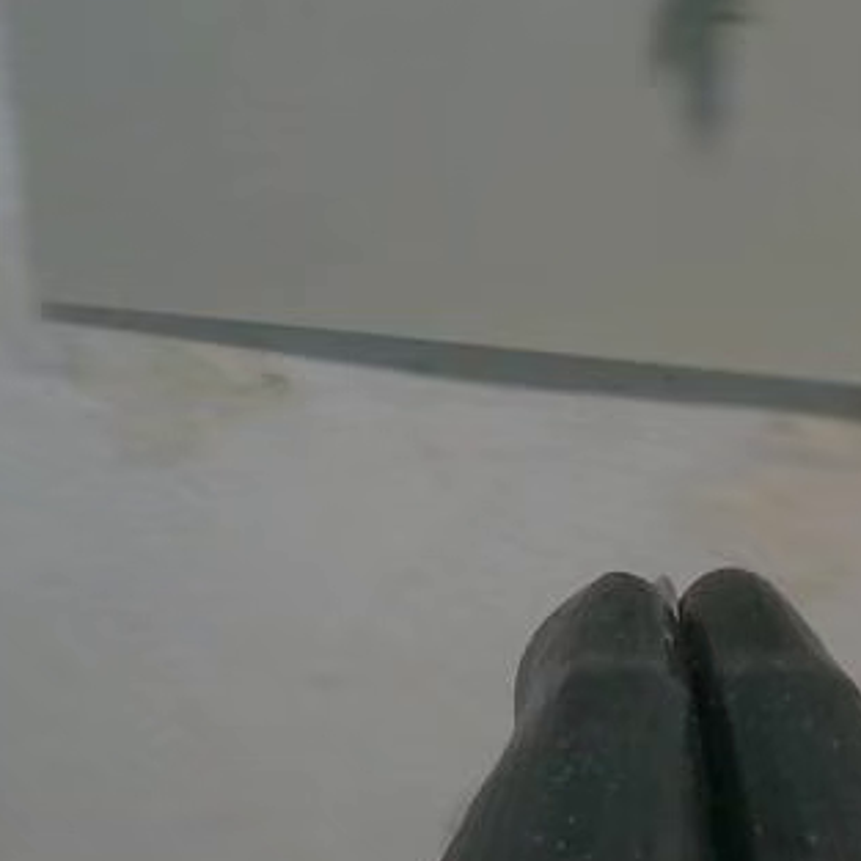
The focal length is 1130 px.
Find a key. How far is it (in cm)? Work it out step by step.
Location: (702, 9)
Opposite edges: (655, 16), (738, 24)
Size in the image = √((738 - 655)² + (24 - 16)²) = 83 px
Physical size ≈ 2.2 cm
Depth = focal length × physical size / size in the image = 1130 × 2.2 / 83 = 30.0 cm
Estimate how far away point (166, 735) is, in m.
0.45
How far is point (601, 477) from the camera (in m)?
0.36
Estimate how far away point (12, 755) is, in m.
0.48
